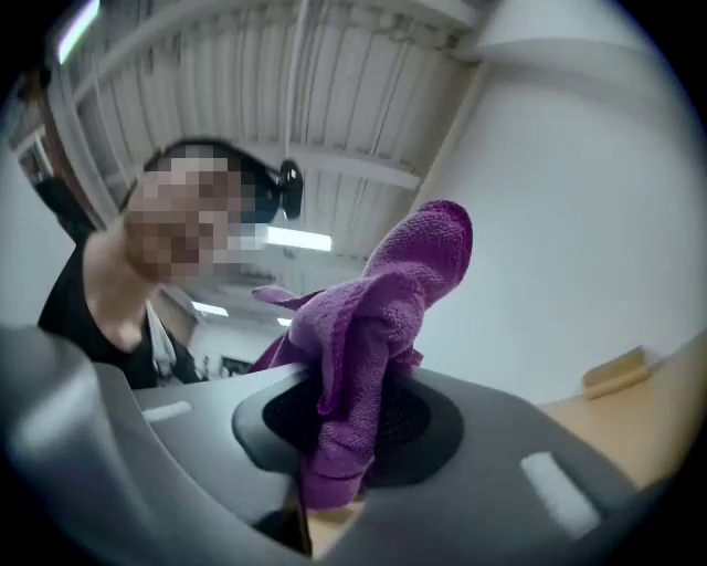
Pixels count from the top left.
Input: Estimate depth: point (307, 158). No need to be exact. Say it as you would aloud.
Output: One hundred twenty-nine centimetres.
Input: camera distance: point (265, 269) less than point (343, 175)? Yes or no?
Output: No.
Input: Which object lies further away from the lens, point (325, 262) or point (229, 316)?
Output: Point (229, 316).
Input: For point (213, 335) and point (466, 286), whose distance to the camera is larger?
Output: Point (213, 335).
